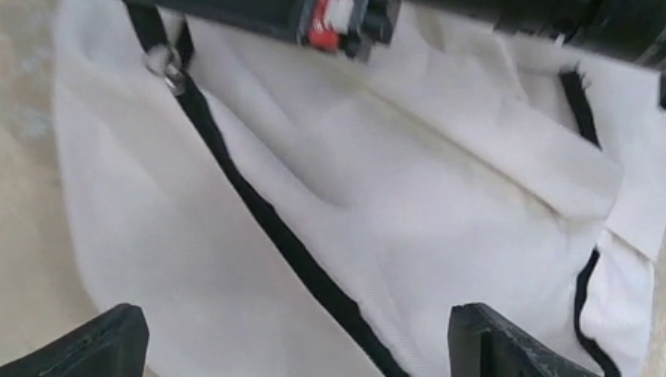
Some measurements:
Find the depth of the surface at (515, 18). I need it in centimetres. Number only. 19.1
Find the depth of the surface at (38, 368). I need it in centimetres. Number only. 9.9
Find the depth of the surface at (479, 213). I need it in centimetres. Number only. 34.4
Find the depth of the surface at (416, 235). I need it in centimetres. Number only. 32.4
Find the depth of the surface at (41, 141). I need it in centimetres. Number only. 31.8
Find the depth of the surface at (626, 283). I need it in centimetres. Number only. 38.1
